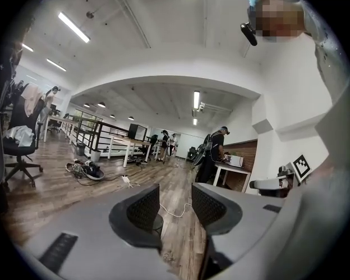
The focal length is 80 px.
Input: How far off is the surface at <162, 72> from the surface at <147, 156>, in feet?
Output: About 9 ft
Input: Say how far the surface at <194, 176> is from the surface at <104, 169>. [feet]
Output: About 9 ft
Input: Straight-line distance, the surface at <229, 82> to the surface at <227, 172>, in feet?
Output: About 9 ft
